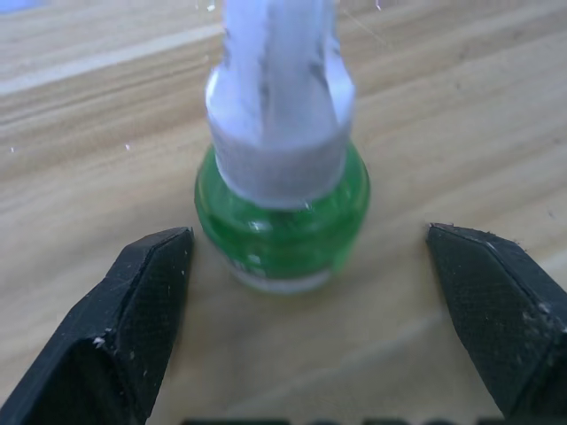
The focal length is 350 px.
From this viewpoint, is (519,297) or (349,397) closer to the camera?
(519,297)

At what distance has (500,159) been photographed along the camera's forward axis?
0.125 meters

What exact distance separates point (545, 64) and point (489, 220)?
85 mm

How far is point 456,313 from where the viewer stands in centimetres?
8.8

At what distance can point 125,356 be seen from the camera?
0.062 meters

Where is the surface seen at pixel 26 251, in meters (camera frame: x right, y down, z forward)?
(-0.077, 0.012, 0.106)

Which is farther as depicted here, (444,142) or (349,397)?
(444,142)

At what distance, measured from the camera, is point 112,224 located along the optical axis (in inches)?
4.38

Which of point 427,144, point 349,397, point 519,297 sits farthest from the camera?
point 427,144

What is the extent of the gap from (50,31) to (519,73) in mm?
206

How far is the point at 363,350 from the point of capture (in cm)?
9.7

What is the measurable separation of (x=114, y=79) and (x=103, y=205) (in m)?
0.060

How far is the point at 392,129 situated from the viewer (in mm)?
132

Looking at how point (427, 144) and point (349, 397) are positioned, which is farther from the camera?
point (427, 144)

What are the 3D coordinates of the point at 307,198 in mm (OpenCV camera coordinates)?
(5, -2, 70)

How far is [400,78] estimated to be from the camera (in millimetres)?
145

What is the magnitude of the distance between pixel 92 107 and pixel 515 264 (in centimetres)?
14.5

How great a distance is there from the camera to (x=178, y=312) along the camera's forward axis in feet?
0.277

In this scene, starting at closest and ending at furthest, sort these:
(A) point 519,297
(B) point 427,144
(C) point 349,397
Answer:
(A) point 519,297 → (C) point 349,397 → (B) point 427,144

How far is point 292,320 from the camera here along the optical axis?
0.099m

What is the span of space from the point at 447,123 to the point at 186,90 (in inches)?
4.01

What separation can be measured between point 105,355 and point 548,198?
13.6 centimetres

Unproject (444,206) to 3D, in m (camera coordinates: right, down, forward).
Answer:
(0.053, -0.001, 0.116)
